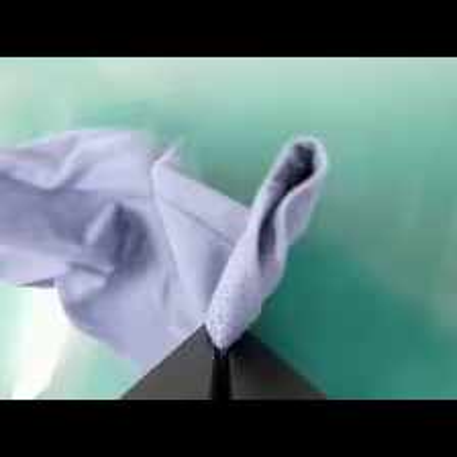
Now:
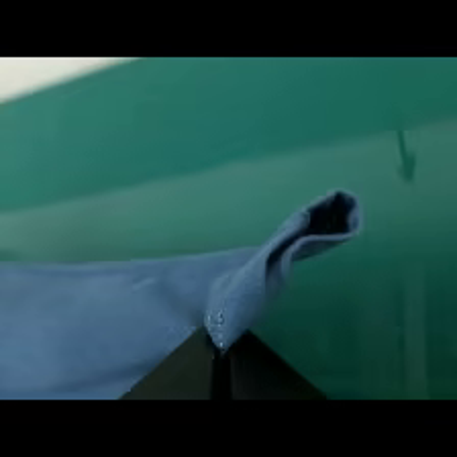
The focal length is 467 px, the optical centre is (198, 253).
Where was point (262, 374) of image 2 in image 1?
on the gripper
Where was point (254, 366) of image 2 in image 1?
on the gripper
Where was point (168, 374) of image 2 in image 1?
on the gripper
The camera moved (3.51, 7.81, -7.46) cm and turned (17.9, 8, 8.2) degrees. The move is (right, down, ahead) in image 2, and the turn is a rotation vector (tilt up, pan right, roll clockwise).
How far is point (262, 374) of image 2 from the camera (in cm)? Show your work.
In image 1: it moves with the camera, so can't triangulate
Depth by eye ~ 14.1 cm
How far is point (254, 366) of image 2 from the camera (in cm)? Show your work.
In image 1: it moves with the camera, so can't triangulate
Depth by eye ~ 14.7 cm
